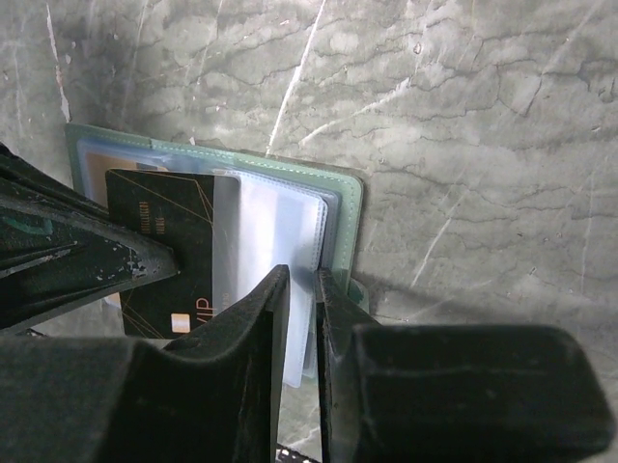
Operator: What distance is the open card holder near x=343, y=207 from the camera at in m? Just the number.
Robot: 0.151
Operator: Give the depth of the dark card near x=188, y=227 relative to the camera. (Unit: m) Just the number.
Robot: 0.162
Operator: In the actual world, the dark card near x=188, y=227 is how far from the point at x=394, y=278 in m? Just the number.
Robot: 0.089
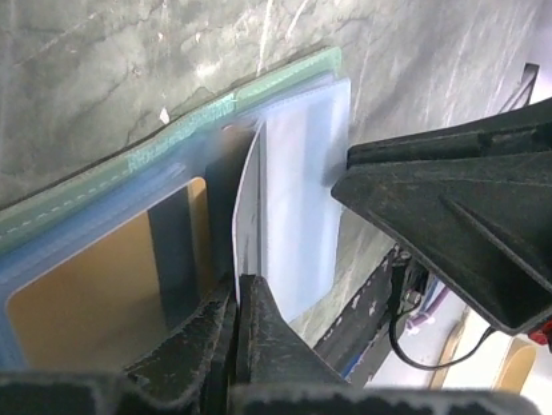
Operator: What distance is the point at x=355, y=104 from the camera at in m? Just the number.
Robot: 0.221
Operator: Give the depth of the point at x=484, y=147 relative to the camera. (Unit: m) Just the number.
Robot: 0.180
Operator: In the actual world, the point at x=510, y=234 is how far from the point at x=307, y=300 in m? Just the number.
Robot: 0.080
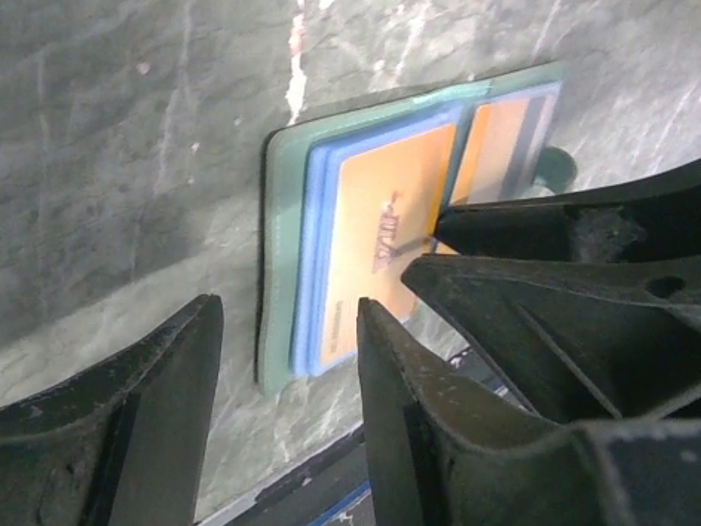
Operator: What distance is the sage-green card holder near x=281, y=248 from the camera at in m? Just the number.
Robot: 0.184
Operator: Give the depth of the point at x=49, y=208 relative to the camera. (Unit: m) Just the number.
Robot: 0.126
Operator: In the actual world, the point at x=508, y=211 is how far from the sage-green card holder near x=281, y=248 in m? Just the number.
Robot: 0.087
